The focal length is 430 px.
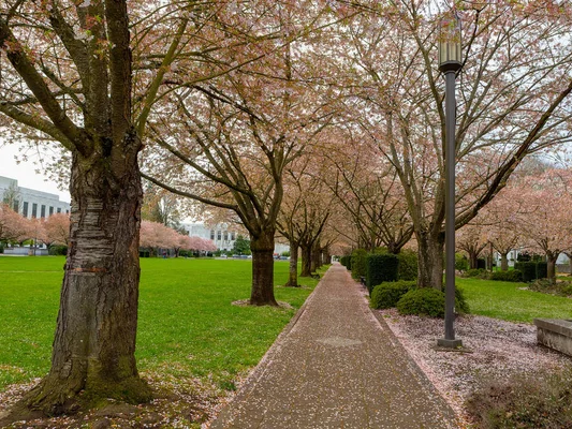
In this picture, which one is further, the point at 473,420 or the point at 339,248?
the point at 339,248

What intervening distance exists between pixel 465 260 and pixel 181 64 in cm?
4592

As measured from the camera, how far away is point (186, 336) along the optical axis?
780 centimetres

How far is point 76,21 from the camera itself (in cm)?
478

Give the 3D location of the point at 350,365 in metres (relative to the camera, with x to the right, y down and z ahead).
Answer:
(0.89, 2.08, 5.84)

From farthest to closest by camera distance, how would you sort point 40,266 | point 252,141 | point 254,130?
point 40,266 → point 252,141 → point 254,130

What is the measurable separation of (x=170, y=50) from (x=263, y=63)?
1253mm

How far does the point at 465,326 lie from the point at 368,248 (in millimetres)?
14774

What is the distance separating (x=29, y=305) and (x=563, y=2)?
1279 centimetres

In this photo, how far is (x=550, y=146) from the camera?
32.4ft

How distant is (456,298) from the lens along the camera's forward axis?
1115 cm

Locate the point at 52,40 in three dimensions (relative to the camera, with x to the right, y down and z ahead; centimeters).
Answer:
(-286, -214, 528)

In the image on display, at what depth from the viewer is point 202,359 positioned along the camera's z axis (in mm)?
6011

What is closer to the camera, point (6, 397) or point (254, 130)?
point (6, 397)

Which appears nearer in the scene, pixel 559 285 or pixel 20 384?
pixel 20 384

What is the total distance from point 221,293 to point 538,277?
73.4 feet

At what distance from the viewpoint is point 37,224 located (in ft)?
179

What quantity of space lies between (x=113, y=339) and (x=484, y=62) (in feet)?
33.0

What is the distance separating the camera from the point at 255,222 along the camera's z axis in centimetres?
1204

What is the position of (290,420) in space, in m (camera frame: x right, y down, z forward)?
(0.04, 1.83, 3.77)

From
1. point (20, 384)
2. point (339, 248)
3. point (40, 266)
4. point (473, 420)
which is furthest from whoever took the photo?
point (339, 248)

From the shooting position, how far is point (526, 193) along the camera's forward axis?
75.7 feet

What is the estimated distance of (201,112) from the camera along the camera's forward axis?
10.1 meters
